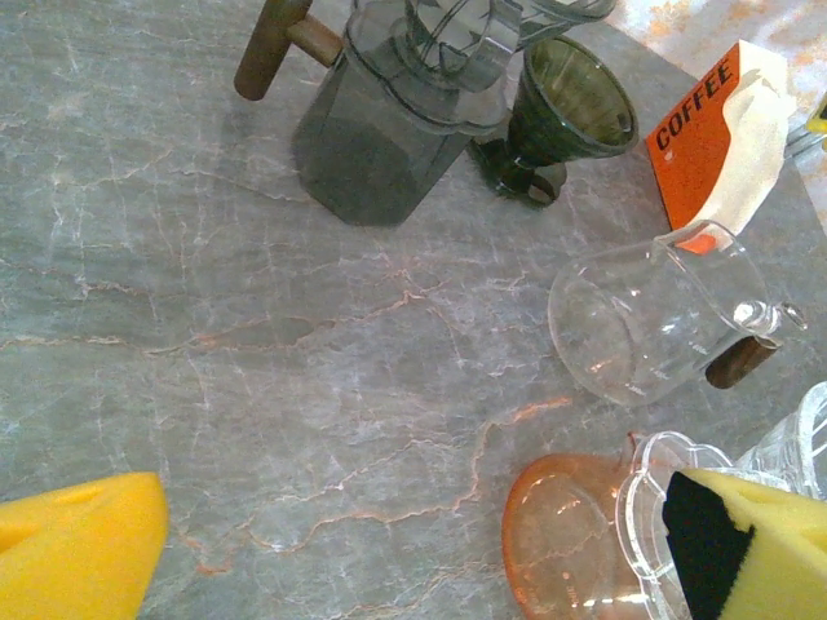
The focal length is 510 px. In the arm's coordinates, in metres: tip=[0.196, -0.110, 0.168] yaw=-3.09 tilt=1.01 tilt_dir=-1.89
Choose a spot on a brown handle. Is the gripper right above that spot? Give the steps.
Brown handle: at (282, 25)
Spot straight below the gripper: (233, 536)
Error right in the picture ≈ -0.025 m (as if seen from straight overhead; perspective puts the point's pixel right of the landing spot)
Error up in the picture ≈ 0.231 m
Picture right, in the arm's axes = (cos(yaw), sin(yaw)) = (cos(-3.09), sin(-3.09)) = (-0.999, -0.052)
Picture up, in the arm's axes = (-sin(yaw), cos(yaw)) = (0.052, -0.999)
Move = error right × picture right + error up × picture up = -0.025 × (-0.999, -0.052) + 0.231 × (0.052, -0.999) = (0.037, -0.229) m
Goal = tip + move = (0.196, -0.110) + (0.037, -0.229) = (0.233, -0.339) m
Distance to move = √(0.037² + (-0.229)²) = 0.232 m
Lined up (within 0.02 m)? 0.232 ≥ 0.02, so no
